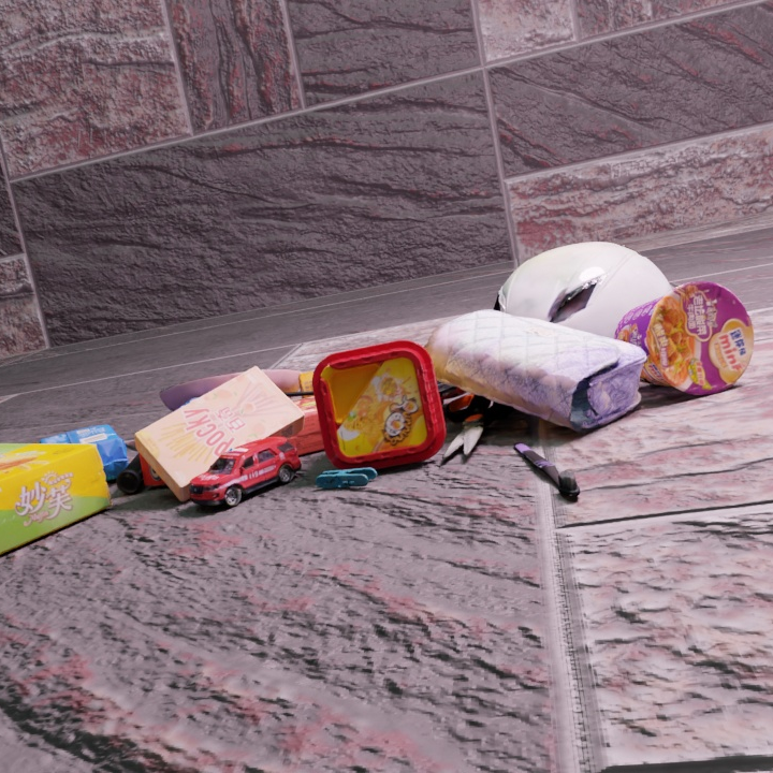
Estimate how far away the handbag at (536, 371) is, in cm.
98.1
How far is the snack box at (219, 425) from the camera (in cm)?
100.5
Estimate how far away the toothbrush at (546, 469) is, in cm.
81.9
